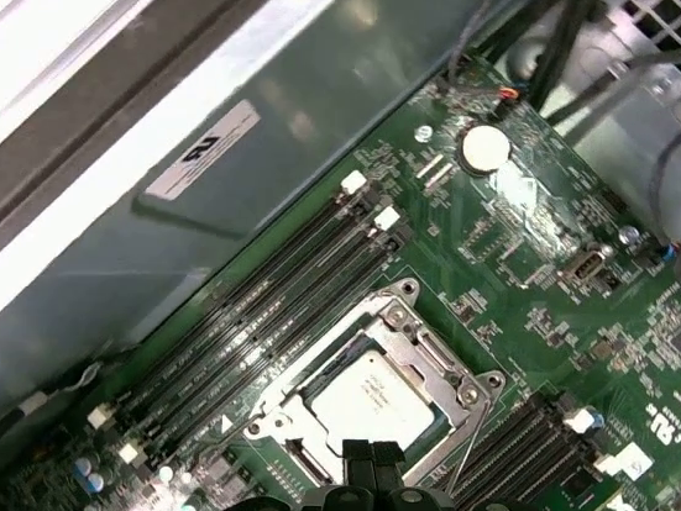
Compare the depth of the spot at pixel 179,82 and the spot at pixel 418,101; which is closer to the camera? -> The spot at pixel 179,82.
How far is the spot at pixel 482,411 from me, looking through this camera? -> Roughly 21.4 centimetres from the viewpoint.
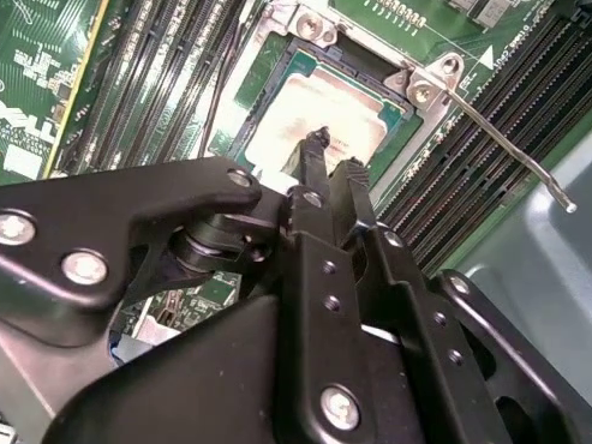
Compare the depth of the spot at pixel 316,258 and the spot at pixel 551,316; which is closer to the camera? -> The spot at pixel 316,258.
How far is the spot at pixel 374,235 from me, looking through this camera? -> Roughly 13.0 centimetres from the viewpoint.
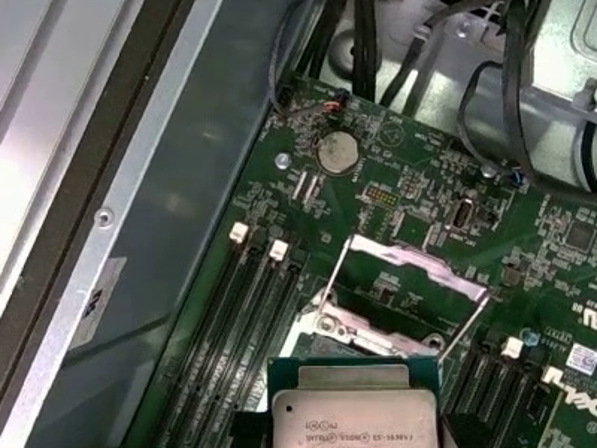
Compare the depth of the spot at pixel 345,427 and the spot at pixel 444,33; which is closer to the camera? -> The spot at pixel 345,427.
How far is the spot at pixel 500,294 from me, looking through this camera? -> Roughly 28.4 centimetres from the viewpoint.
